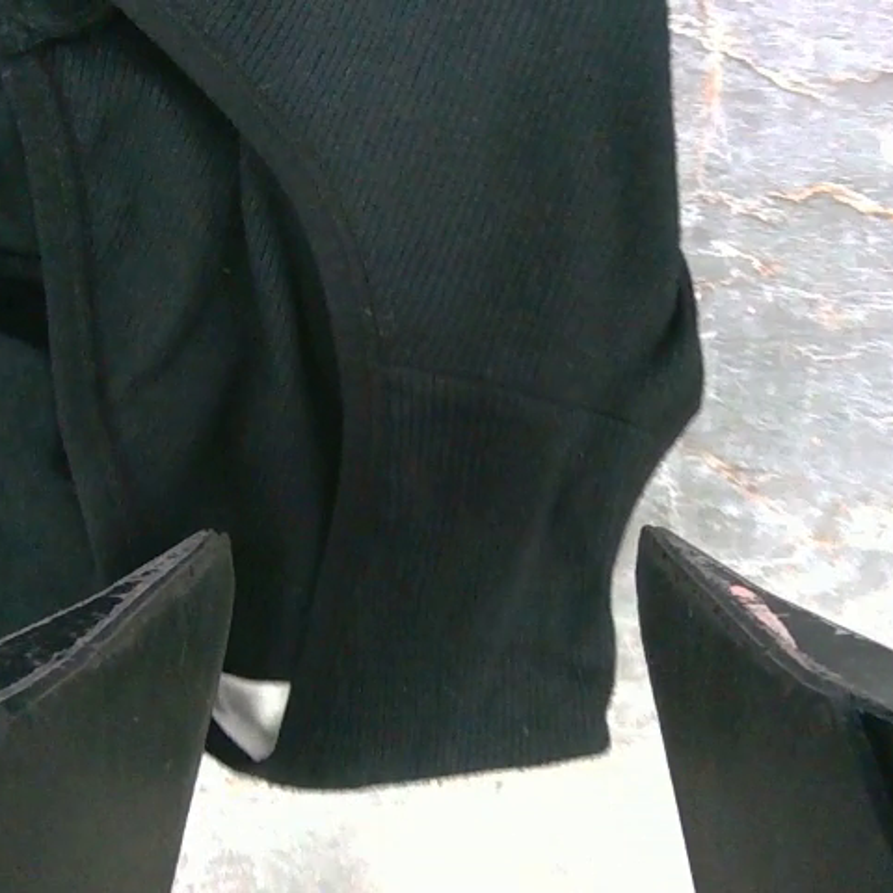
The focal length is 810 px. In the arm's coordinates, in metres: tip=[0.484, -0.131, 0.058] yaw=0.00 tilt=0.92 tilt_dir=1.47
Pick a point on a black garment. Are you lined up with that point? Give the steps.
Black garment: pixel (322, 199)
Going straight down, the gripper lands at: (429, 547)
Error right in the image ≈ -0.020 m
Error up in the image ≈ 0.064 m
Image right, in the arm's axes = (cos(yaw), sin(yaw)) = (cos(0.00), sin(0.00)) = (1.000, 0.000)
Image up, in the arm's axes = (-sin(yaw), cos(yaw)) = (0.000, 1.000)
Move = error right · image right + error up · image up = -0.020 · (1.000, 0.000) + 0.064 · (0.000, 1.000) = (-0.020, 0.064) m
New position = tip + move = (0.484, -0.131) + (-0.020, 0.064) = (0.464, -0.067) m
Length of the move = √((-0.020)² + 0.064²) = 0.067 m
Lined up (within 0.02 m)? 0.067 ≥ 0.02, so no
